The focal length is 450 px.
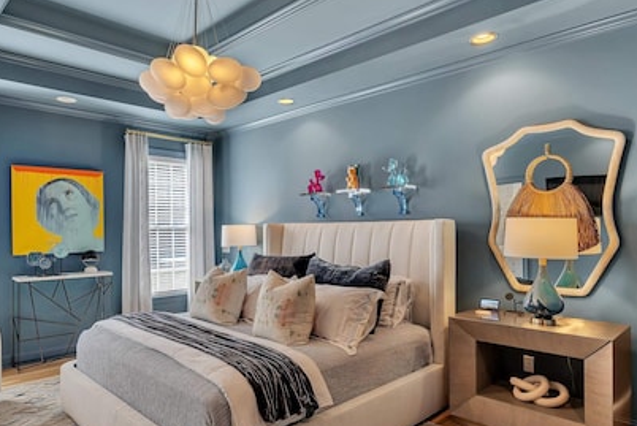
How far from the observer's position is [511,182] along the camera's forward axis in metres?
3.35

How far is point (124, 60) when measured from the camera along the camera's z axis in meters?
3.86

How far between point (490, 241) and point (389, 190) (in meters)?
1.03

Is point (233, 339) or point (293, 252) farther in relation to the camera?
point (293, 252)

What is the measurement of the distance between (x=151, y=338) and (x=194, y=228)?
3065 mm

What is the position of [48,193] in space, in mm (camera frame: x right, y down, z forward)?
(-2771, -191, 4448)

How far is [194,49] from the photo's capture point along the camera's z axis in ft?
8.16

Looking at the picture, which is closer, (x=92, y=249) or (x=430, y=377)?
(x=430, y=377)

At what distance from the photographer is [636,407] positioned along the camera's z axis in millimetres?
2847

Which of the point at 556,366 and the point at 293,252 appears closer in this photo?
the point at 556,366

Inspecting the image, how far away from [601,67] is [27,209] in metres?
4.94

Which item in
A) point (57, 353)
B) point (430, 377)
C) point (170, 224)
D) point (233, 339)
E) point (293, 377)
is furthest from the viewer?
point (170, 224)

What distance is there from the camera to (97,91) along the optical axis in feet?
13.9

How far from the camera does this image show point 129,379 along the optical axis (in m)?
2.49

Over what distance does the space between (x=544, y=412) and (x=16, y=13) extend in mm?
4429

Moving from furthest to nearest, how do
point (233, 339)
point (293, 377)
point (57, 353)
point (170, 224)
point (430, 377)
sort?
1. point (170, 224)
2. point (57, 353)
3. point (430, 377)
4. point (233, 339)
5. point (293, 377)

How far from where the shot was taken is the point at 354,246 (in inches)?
159

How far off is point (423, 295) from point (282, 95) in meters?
2.29

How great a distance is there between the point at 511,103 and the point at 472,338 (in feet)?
5.59

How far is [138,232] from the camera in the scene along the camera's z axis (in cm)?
507

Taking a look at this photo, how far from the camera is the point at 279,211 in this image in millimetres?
5150

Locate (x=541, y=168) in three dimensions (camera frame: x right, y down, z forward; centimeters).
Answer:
(152, -30, 321)

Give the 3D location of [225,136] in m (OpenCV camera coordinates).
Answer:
(-1.23, -0.99, 5.89)
